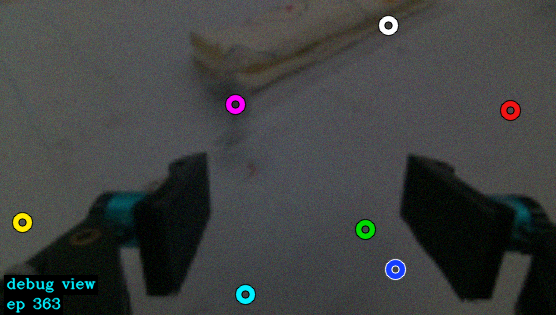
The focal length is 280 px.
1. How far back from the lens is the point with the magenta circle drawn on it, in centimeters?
19.8
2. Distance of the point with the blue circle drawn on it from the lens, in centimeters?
13.2
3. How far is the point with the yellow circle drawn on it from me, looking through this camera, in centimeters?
14.4
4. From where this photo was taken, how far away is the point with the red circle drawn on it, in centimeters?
21.0
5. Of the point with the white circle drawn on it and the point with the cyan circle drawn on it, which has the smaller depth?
point with the cyan circle drawn on it
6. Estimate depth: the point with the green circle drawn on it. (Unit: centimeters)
14.5
